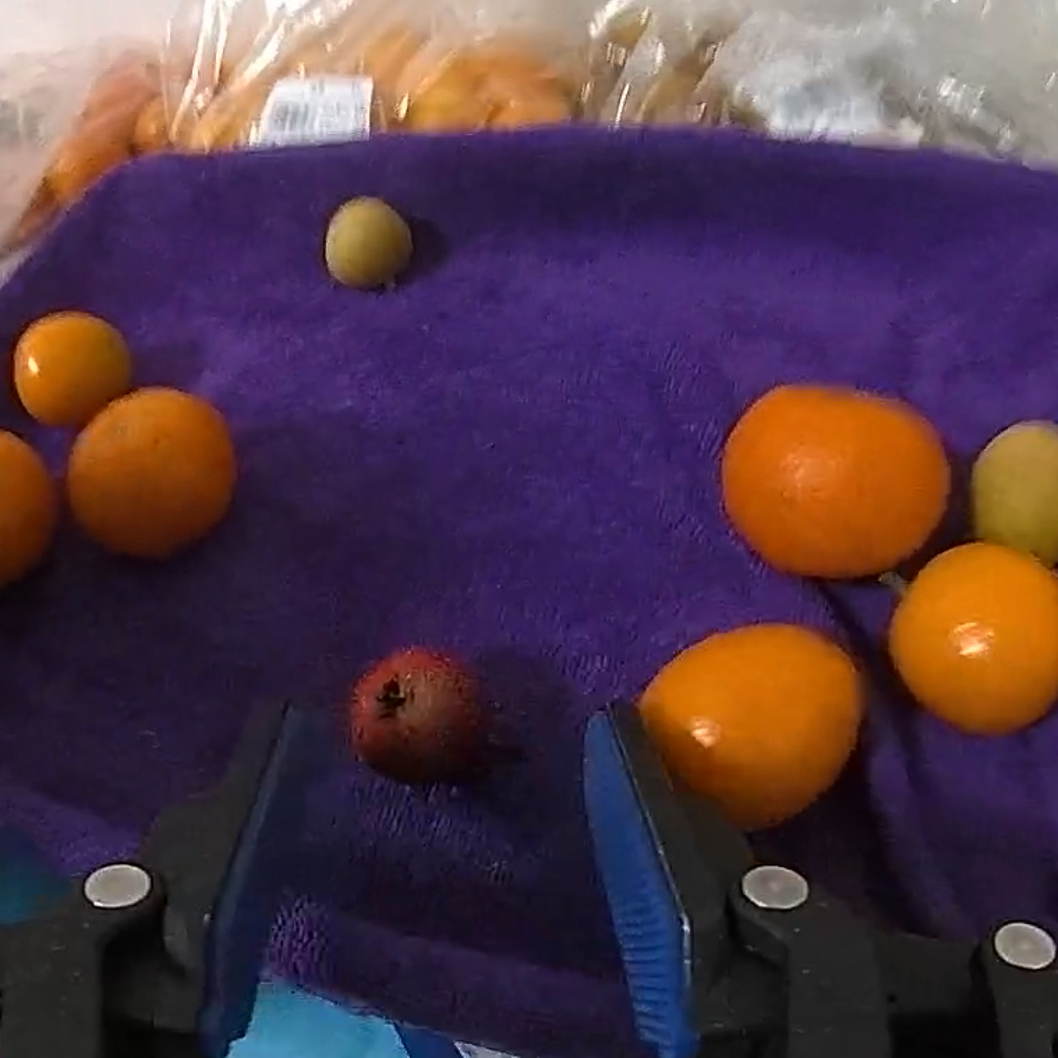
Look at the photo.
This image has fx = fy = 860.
If the image were flipped vertically, which would be further left, the small dark red fruit at [416, 711] or the yellow-green fruit at [1028, 478]?

The small dark red fruit

Suppose you tipped the photo onto its side so its top edge faced right. Which of the small dark red fruit at [416, 711] or the yellow-green fruit at [1028, 478] would sit nearer the left edge?

The small dark red fruit

Which way, left or right in the camera's view, would the yellow-green fruit at [1028, 478] move if kicked on the side turned toward the small dark red fruit at [416, 711]?

Right

